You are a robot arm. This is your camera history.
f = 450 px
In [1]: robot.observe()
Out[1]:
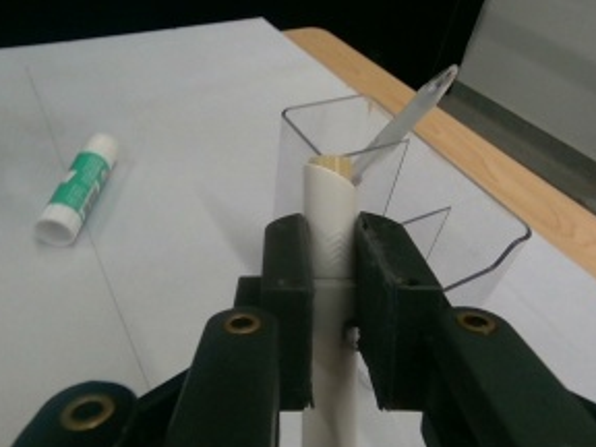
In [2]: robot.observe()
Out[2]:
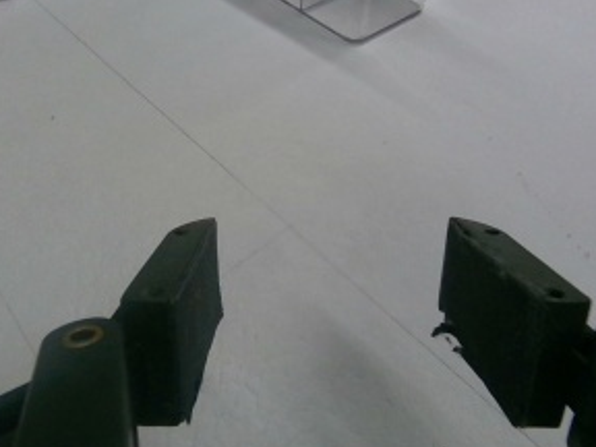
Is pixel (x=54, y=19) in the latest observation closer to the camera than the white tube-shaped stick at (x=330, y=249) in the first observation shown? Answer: No.
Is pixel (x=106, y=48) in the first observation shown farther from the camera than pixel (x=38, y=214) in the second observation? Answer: Yes.
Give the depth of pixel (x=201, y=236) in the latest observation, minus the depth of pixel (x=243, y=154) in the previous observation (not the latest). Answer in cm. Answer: -29.4
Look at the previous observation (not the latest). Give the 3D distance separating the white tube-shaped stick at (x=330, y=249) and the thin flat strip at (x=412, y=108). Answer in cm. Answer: 16.5
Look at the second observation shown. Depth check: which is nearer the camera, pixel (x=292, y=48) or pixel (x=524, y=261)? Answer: pixel (x=524, y=261)
